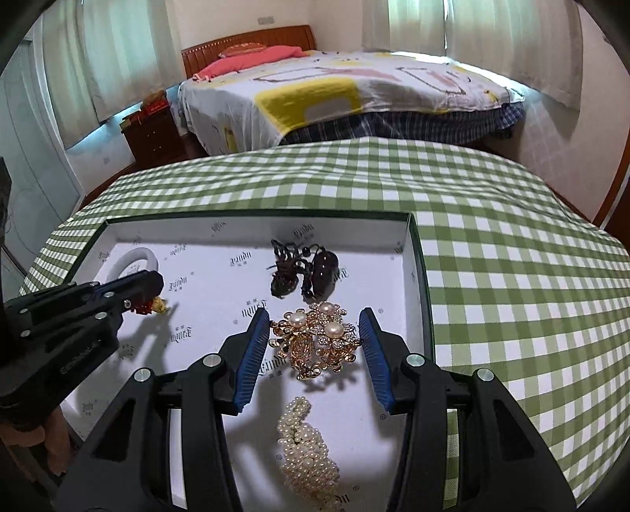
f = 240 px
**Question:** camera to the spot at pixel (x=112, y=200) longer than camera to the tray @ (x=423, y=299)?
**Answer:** Yes

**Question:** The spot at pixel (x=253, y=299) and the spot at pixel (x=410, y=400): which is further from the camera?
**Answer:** The spot at pixel (x=253, y=299)

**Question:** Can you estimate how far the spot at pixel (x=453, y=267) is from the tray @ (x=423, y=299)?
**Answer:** 6.8 cm

